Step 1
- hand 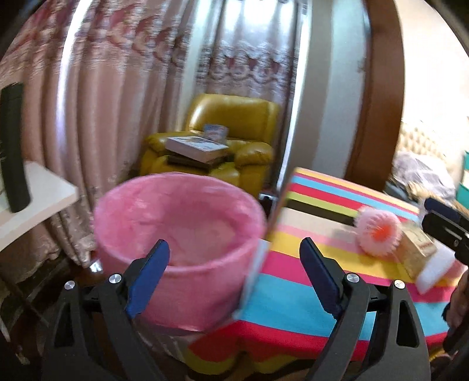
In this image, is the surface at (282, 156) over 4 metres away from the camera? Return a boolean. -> false
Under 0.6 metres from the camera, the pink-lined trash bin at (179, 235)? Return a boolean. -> true
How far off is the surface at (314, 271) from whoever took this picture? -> Looks like 0.087 metres.
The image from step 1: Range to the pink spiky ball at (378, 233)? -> Looks like 0.212 metres.
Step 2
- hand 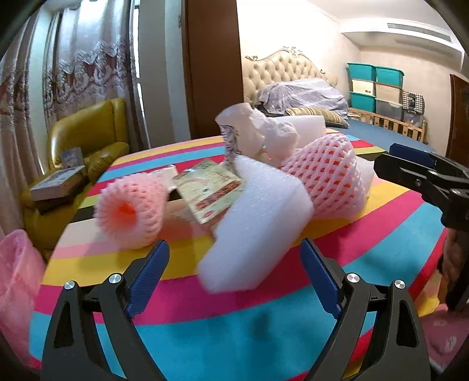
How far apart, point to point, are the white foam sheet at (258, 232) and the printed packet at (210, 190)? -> Straight line: 0.071 metres.
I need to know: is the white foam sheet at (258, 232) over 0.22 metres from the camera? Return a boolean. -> false
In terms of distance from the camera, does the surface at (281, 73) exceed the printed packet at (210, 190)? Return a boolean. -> true
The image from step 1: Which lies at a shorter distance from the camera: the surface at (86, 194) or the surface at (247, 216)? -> Pretty sure it's the surface at (247, 216).
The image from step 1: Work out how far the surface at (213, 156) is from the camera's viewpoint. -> About 1.072 metres from the camera.
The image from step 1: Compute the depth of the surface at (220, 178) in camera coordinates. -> Close to 1.012 metres.
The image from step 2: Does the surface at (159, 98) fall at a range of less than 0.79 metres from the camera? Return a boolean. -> false
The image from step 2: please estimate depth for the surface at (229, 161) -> 0.199 metres or so.
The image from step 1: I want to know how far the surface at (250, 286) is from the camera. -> The depth is 0.181 metres.
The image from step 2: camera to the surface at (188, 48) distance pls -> The depth is 0.565 metres.
